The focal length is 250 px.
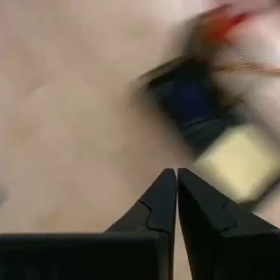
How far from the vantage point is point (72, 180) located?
1.014 feet

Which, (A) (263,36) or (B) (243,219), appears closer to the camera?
(B) (243,219)

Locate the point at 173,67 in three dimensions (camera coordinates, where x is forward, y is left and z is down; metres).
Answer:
(0.354, -0.048, -0.102)

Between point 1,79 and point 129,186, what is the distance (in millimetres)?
219

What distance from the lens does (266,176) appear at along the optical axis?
0.324 meters

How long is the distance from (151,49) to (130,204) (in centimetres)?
22.8

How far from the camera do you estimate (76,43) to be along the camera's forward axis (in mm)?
371

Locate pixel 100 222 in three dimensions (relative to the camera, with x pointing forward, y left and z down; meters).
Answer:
(0.297, 0.045, 0.095)

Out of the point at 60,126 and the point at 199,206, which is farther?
the point at 60,126

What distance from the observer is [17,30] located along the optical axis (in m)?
0.370

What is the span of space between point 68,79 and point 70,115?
5.3 centimetres

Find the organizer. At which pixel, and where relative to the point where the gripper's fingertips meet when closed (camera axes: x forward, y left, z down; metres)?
(193, 101), offset (0.228, -0.054, -0.070)

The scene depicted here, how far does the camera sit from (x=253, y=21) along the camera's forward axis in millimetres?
419

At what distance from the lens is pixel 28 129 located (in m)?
0.324

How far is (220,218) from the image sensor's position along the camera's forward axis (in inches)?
2.47

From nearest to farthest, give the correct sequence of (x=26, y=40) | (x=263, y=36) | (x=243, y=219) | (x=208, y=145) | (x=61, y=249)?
(x=61, y=249), (x=243, y=219), (x=208, y=145), (x=26, y=40), (x=263, y=36)

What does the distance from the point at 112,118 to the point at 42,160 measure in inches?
3.96

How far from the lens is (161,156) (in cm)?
32.9
